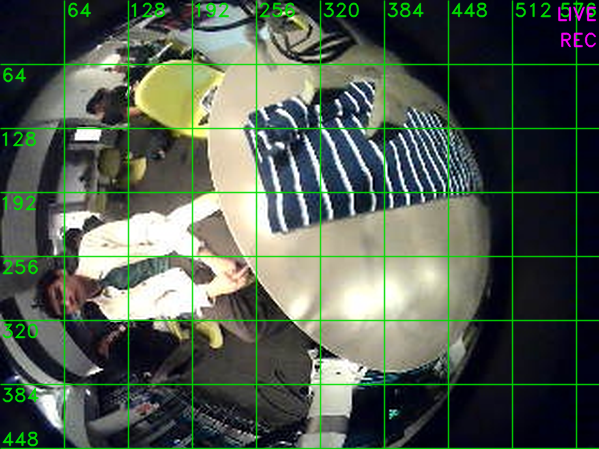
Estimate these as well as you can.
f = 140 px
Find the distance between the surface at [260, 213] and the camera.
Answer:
~204 mm
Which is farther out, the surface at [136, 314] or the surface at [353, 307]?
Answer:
the surface at [136, 314]
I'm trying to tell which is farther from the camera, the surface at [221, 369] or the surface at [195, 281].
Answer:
the surface at [221, 369]
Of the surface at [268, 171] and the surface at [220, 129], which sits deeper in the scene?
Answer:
the surface at [220, 129]
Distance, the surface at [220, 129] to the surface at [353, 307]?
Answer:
~372 mm
